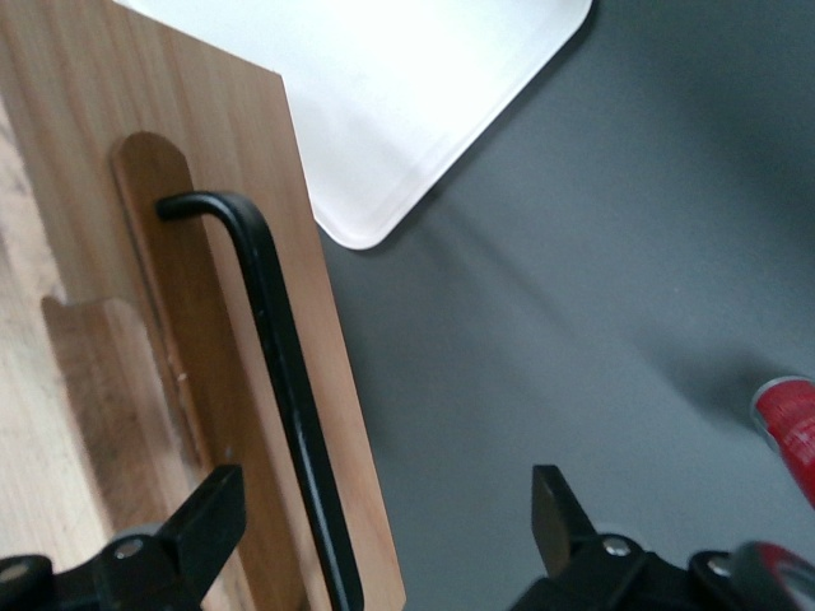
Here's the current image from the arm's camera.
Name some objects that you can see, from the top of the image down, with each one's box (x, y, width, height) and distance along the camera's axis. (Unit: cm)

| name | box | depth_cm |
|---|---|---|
| white plastic tray | [118, 0, 473, 248] | 38.0 |
| red can | [751, 377, 64, 130] | 31.6 |

